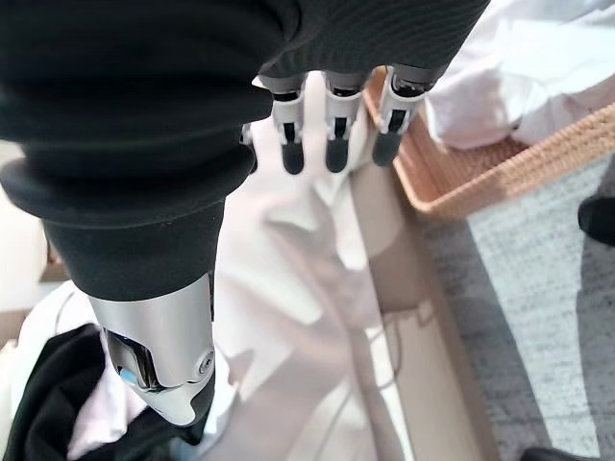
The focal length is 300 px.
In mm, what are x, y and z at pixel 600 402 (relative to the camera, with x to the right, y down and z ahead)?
(436, 225, 426)

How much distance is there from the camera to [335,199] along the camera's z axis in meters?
0.454

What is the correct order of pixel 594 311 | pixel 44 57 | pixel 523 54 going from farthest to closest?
1. pixel 594 311
2. pixel 523 54
3. pixel 44 57

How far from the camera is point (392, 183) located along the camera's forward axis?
44.1 cm

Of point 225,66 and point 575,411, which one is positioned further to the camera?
point 575,411

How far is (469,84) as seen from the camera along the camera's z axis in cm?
38.0

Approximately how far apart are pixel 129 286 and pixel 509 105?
0.464 meters

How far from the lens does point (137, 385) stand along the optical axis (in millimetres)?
82

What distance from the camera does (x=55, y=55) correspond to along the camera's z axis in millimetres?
41

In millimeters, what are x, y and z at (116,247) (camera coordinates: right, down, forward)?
(-36, 0, 61)

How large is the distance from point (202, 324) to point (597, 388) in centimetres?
60.4

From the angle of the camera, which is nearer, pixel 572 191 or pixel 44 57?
pixel 44 57

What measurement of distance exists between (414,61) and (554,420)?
1.970 ft

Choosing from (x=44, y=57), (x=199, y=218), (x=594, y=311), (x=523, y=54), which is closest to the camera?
(x=44, y=57)

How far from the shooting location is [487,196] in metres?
0.366

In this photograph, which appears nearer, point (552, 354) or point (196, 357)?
point (196, 357)

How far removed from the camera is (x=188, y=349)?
0.082m

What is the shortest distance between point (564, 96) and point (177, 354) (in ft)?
1.500

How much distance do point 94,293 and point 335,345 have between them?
34.2 cm

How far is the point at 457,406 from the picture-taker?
35.6 centimetres

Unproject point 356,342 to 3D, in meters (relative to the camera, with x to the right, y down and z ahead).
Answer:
(0.083, 0.127, 0.397)

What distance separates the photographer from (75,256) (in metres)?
0.062
